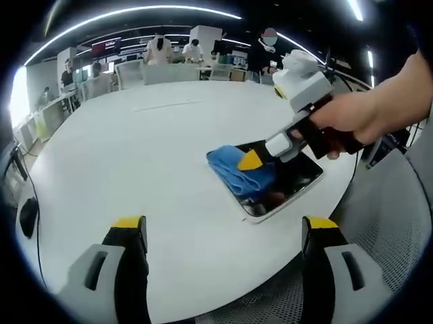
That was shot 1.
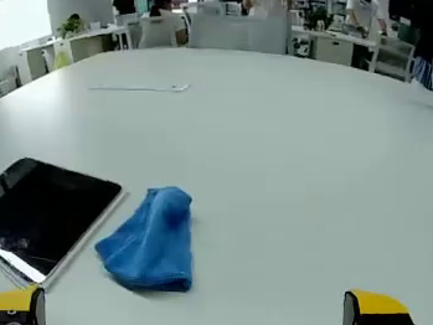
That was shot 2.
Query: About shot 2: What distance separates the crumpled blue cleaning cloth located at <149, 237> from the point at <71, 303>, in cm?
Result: approx. 9 cm
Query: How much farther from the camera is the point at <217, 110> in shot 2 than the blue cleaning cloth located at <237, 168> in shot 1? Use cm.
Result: 26 cm
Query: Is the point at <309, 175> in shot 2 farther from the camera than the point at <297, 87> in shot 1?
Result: yes
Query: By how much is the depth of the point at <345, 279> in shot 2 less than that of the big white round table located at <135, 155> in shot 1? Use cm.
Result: 9 cm
